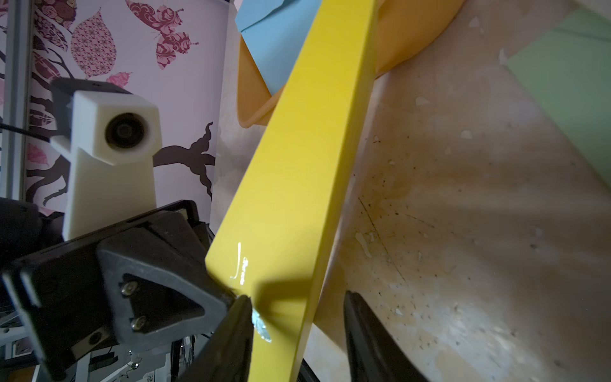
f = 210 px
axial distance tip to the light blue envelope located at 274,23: 7.7 in.
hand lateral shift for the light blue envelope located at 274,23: Left by 1.0 in.
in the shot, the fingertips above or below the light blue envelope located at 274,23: Below.
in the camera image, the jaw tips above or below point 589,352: Above.
